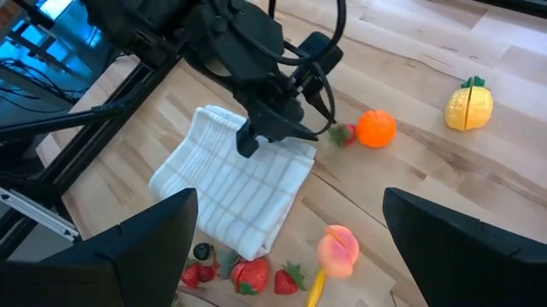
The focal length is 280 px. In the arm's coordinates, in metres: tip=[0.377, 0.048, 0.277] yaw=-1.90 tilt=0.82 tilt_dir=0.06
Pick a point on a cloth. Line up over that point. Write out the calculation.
Cloth: pixel (248, 188)
Spot straight below the gripper: (366, 244)
Error right in the image ≈ -0.153 m
Error up in the image ≈ 0.081 m
Image right, in the arm's axes = (cos(yaw), sin(yaw)) = (cos(-1.90), sin(-1.90)) = (-0.323, -0.946)
Image up, in the arm's axes = (-sin(yaw), cos(yaw)) = (0.946, -0.323)
Move = error right · image right + error up · image up = -0.153 · (-0.323, -0.946) + 0.081 · (0.946, -0.323) = (0.126, 0.119) m
New position = tip + move = (0.377, 0.048) + (0.126, 0.119) = (0.503, 0.167) m
Distance to move = √(0.126² + 0.119²) = 0.173 m
Already lined up (within 0.02 m)? 0.173 ≥ 0.02, so no
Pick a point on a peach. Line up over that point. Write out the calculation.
Peach: pixel (338, 244)
Spot straight below the gripper: (366, 244)
Error right in the image ≈ -0.028 m
Error up in the image ≈ -0.002 m
Image right, in the arm's axes = (cos(yaw), sin(yaw)) = (cos(-1.90), sin(-1.90)) = (-0.323, -0.946)
Image up, in the arm's axes = (-sin(yaw), cos(yaw)) = (0.946, -0.323)
Move = error right · image right + error up · image up = -0.028 · (-0.323, -0.946) + (-0.002) · (0.946, -0.323) = (0.007, 0.027) m
New position = tip + move = (0.377, 0.048) + (0.007, 0.027) = (0.384, 0.075) m
Distance to move = √(0.007² + 0.027²) = 0.028 m
Already lined up (within 0.02 m)? 0.028 ≥ 0.02, so no
